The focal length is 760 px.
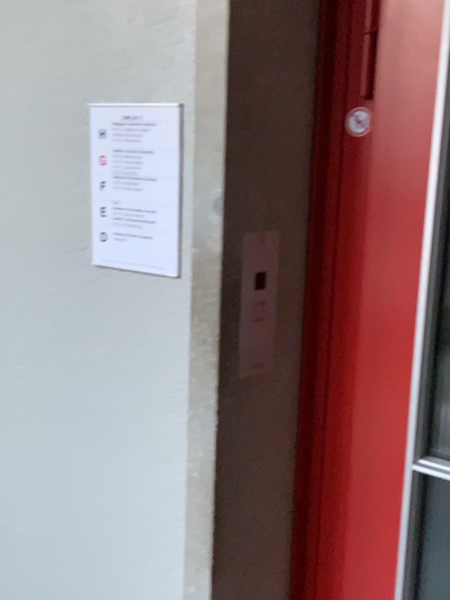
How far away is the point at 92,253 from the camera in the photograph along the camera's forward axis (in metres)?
1.48

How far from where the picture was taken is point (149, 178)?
1360mm

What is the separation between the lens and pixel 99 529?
1.59 m

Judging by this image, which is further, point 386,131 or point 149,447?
point 149,447

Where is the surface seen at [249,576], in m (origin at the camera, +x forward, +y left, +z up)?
(1.46, -0.05, -0.53)

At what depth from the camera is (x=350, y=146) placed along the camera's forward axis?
138 centimetres

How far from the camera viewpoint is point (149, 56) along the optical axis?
1327mm

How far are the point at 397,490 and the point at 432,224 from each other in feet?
1.68

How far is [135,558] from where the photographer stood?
153 cm

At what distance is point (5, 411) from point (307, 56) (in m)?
1.01

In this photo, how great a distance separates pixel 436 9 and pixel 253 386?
0.72 meters

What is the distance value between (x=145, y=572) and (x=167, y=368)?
435mm

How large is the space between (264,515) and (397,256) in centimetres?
55

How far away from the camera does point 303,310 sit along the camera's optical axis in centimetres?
145

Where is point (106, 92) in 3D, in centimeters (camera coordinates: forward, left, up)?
(140, 22, 38)

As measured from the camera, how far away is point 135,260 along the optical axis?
4.62 feet

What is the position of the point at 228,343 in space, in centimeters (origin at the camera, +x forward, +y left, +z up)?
(131, -1, -7)

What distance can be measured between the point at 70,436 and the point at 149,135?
2.16ft

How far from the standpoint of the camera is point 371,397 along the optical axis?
4.74 ft
